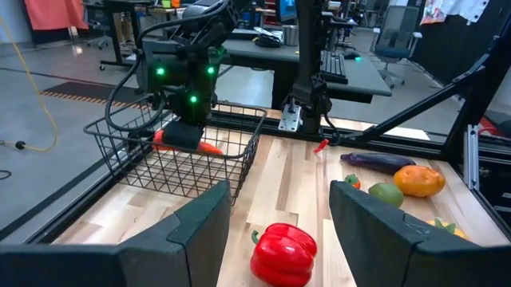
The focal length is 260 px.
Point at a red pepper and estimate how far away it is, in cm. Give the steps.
Location: (286, 247)
Endpoints: (253, 252), (313, 257)
Span in pixels = sqrt((313 - 253)^2 + (257 - 252)^2) = 60 px
Actual span: about 7.6 cm
Depth = focal length * actual span / span in pixels = 260 * 7.6 / 60 = 32.9 cm
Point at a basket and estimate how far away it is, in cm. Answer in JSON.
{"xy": [174, 171], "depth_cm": 55.8}
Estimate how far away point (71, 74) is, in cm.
384.1
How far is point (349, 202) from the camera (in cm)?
8.6
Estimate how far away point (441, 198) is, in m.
0.534
